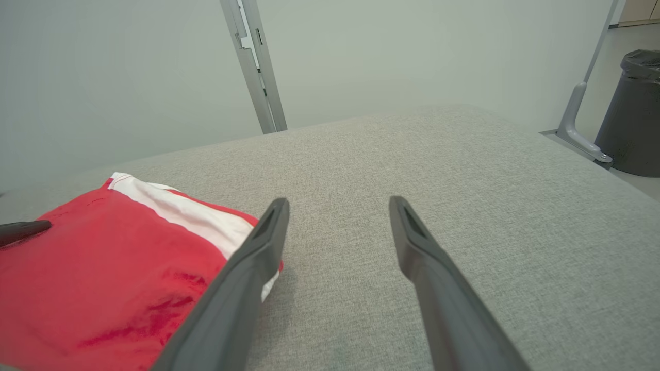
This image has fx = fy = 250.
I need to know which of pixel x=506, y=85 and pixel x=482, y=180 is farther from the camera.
pixel x=506, y=85

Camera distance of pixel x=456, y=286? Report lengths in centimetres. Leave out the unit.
6.7

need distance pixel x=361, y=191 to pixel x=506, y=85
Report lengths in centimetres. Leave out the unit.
77.8

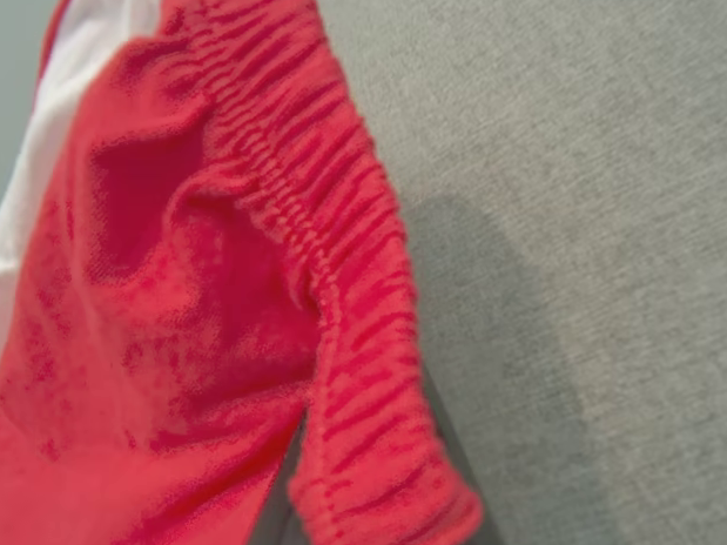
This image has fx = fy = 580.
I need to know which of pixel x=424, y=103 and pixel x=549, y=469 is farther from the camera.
pixel x=424, y=103

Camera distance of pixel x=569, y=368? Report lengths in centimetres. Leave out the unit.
11.8

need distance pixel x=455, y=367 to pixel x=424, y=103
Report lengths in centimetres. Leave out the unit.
9.5

